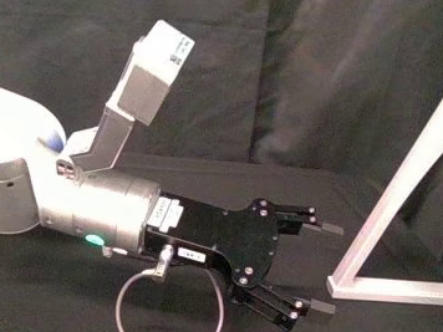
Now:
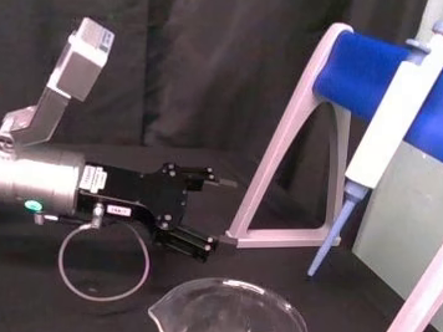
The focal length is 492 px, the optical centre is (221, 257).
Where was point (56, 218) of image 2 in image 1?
[125, 252]
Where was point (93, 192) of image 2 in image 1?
[163, 230]
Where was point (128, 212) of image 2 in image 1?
[203, 257]
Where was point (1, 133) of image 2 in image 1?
[62, 157]
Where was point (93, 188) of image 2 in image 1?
[164, 225]
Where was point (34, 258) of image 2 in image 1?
[103, 291]
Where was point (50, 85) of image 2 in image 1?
[110, 104]
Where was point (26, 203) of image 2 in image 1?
[87, 237]
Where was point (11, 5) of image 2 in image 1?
[124, 10]
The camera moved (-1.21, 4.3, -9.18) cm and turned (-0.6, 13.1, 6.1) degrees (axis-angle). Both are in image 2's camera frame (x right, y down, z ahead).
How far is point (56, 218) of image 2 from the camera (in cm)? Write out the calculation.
In image 1: (125, 252)
Lens distortion: small
Corrected for the turn = (125, 252) rotated by (0.6, -13.1, -6.1) degrees = (0, 264)
Parallax in x = 0 − 56 = -56 px
Pixels from centre = 0 − 221 = -221 px
Depth = (focal length × move right − pixels from centre × move ahead) ÷ parallax = (492 × (-1.21) − (-221) × (-9.18)) ÷ (-56) = (-595.32 − 2028.78) ÷ (-56) = -2624.1 ÷ (-56) = 46.9 cm
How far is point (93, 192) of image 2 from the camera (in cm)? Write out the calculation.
In image 1: (163, 230)
Lens distortion: small
Corrected for the turn = (163, 230) rotated by (0.6, -13.1, -6.1) degrees = (41, 236)
Parallax in x = 41 − 93 = -52 px
Pixels from centre = 41 − 221 = -180 px
Depth = (focal length × move right − pixels from centre × move ahead) ÷ parallax = (492 × (-1.21) − (-180) × (-9.18)) ÷ (-52) = (-595.32 − 1652.4) ÷ (-52) = -2247.72 ÷ (-52) = 43.2 cm
